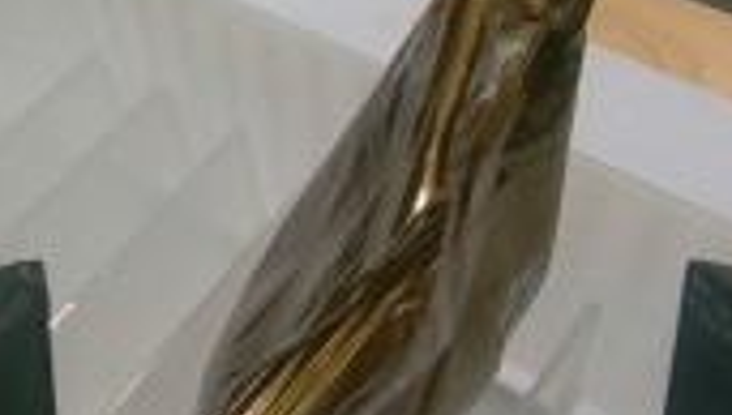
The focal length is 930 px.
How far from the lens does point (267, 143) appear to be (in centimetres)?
25.0

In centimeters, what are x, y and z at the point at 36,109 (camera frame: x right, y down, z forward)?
(-9.1, -2.7, 25.1)

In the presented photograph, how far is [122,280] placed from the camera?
228 mm

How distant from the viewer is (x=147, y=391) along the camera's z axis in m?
0.220

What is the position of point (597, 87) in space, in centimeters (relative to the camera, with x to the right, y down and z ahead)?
(7.9, -4.1, 33.5)

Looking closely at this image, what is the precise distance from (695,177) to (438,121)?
0.716 feet

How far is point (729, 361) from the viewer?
0.289 ft

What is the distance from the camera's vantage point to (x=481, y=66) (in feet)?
0.376

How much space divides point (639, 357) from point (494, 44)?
13.3 cm

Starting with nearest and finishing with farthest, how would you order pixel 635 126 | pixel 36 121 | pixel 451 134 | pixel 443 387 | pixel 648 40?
pixel 451 134 → pixel 443 387 → pixel 36 121 → pixel 635 126 → pixel 648 40

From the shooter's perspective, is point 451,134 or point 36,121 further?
point 36,121

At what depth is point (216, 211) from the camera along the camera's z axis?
24.6cm

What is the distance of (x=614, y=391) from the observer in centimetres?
24.0

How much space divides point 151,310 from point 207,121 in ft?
0.185

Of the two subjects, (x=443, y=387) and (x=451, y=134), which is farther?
(x=443, y=387)

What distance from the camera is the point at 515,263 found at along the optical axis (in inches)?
5.46

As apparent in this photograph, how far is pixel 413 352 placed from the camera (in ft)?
0.394

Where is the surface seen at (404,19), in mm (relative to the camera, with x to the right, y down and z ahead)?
(14, -71, 361)

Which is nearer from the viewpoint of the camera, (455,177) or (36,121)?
(455,177)

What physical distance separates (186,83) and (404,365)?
0.512 ft

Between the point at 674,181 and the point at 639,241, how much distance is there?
121 millimetres

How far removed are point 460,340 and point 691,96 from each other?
0.228 metres

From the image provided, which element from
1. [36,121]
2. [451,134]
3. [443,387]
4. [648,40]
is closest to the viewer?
[451,134]
